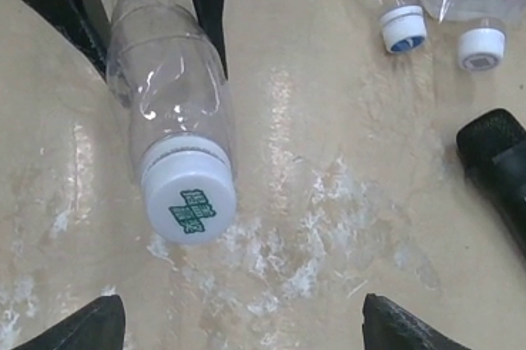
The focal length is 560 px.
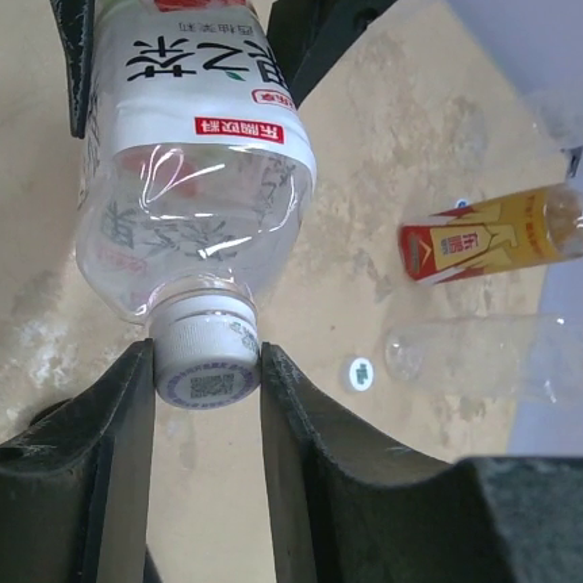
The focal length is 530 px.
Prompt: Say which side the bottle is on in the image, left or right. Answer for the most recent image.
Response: left

